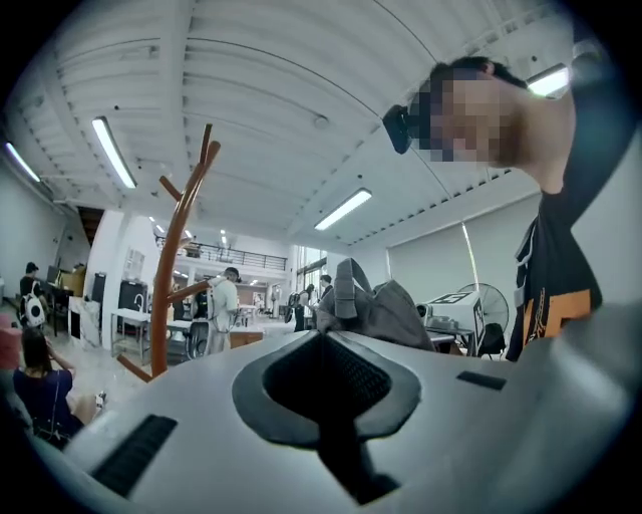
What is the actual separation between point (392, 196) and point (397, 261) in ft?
5.508

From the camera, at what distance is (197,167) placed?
280mm

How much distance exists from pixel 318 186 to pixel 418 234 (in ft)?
7.349

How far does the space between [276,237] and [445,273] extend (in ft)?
12.142

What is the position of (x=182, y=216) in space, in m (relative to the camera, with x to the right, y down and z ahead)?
(-0.298, -0.084, 0.251)

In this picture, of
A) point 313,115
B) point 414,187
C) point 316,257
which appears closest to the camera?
point 313,115

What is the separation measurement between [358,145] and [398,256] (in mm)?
2668

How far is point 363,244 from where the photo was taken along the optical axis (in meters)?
4.065

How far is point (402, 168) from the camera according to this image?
1691mm

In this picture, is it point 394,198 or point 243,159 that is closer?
point 243,159

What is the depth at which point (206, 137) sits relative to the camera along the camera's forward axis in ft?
0.799

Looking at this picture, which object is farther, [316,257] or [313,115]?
[316,257]

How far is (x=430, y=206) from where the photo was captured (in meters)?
2.446

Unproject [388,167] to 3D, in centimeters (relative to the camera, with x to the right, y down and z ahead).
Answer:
(86.4, -114.4, 170.5)

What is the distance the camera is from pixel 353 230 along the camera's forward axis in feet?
11.735

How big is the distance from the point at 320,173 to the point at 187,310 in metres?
3.594

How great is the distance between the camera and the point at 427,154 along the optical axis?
141.1 cm

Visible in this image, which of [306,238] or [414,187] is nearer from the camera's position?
[414,187]

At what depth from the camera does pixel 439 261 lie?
2573 mm

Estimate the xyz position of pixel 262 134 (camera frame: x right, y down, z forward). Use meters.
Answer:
(-0.623, -1.276, 1.279)

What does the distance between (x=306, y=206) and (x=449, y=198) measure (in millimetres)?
2603

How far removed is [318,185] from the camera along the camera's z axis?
2098 millimetres

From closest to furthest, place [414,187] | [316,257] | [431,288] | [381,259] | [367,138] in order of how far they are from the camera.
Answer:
[367,138] < [414,187] < [431,288] < [381,259] < [316,257]
